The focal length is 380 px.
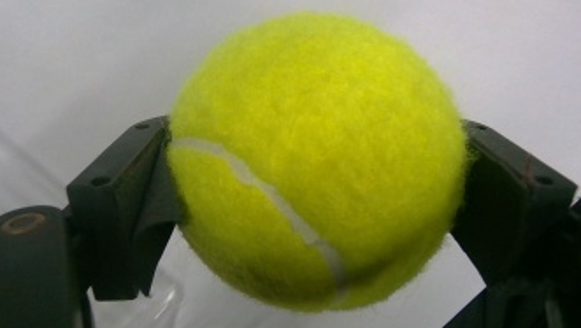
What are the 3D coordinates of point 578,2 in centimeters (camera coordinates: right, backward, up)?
(15.6, -20.5, 8.8)

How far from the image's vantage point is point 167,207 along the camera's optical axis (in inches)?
3.18

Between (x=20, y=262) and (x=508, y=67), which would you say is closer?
(x=20, y=262)

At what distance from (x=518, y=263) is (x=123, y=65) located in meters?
0.17

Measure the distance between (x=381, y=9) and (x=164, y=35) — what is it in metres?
0.11

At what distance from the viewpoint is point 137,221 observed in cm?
7.9

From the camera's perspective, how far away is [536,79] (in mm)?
208

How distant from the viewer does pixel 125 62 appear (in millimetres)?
179

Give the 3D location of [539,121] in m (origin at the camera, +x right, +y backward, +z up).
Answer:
(0.139, -0.212, 0.024)

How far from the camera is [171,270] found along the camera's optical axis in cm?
19.6

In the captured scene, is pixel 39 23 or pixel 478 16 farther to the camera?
pixel 478 16

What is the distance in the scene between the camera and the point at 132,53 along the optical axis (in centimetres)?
17.9

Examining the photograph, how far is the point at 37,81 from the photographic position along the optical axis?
0.17 m

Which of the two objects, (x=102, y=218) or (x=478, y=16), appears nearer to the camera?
(x=102, y=218)

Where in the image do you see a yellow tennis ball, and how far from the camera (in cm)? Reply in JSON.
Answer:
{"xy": [316, 156], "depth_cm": 6.8}

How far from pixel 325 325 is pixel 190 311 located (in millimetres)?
74

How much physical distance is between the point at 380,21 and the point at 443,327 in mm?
175

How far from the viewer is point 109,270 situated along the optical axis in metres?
0.08
